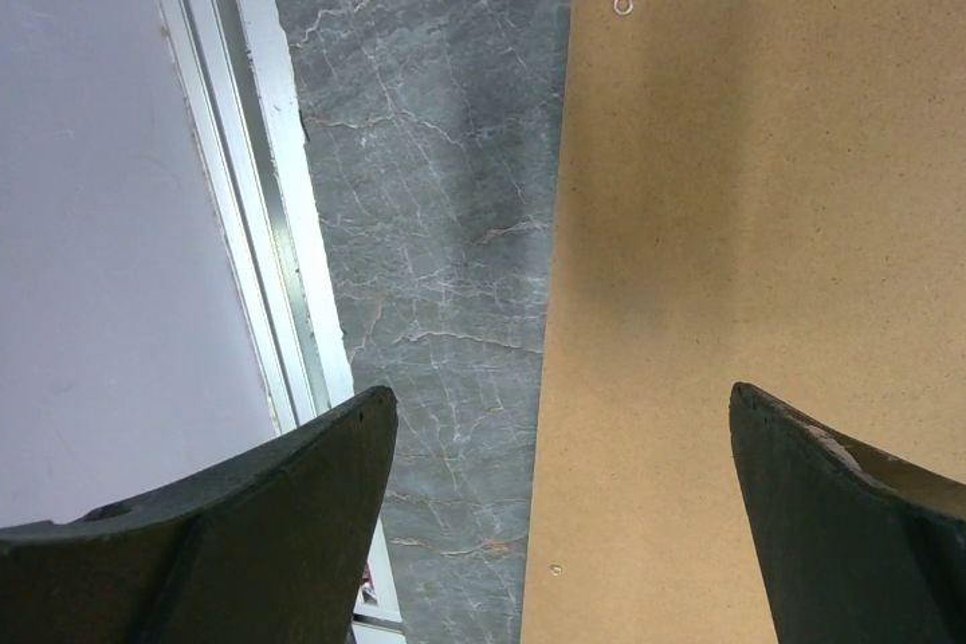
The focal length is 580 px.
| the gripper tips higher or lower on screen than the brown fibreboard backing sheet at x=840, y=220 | Lower. |
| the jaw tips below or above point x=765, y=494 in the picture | Above. |
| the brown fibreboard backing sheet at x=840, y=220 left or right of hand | Right. |
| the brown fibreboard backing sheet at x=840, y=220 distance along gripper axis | 3.7 centimeters. |
